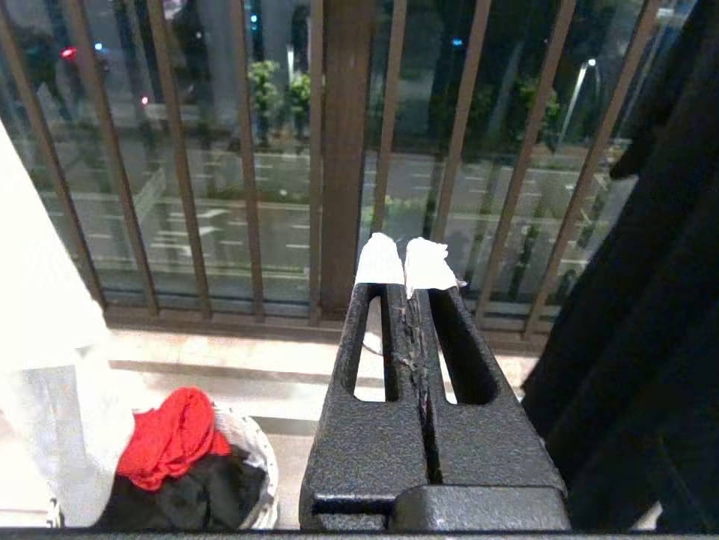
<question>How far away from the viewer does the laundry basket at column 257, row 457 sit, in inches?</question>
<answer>About 33.1 in from the camera.</answer>
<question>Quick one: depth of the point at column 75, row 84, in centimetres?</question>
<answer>The camera is 84.1 cm from the point at column 75, row 84.</answer>
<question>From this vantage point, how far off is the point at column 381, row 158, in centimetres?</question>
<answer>88.3 cm, roughly.</answer>
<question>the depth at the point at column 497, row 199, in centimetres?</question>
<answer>It's about 93.3 cm away.</answer>
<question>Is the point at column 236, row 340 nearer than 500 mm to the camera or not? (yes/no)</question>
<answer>no</answer>
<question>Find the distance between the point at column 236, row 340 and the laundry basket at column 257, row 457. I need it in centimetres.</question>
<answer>It's about 37.2 cm.</answer>
